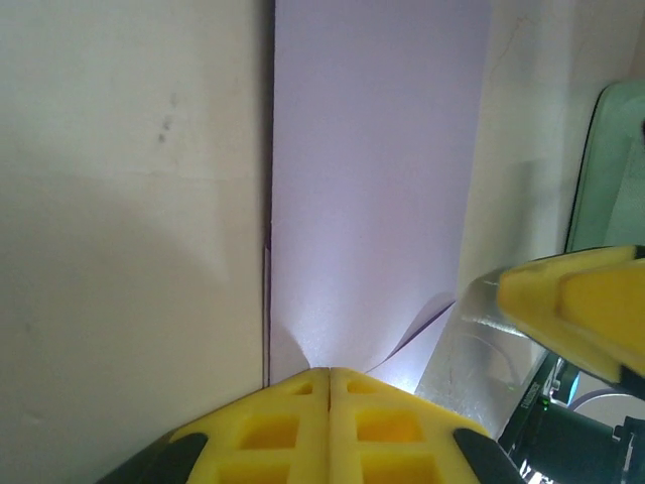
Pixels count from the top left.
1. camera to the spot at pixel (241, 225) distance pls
6.8 cm.
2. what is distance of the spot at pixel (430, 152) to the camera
11.5 cm.
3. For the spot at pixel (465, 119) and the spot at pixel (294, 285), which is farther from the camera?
The spot at pixel (465, 119).
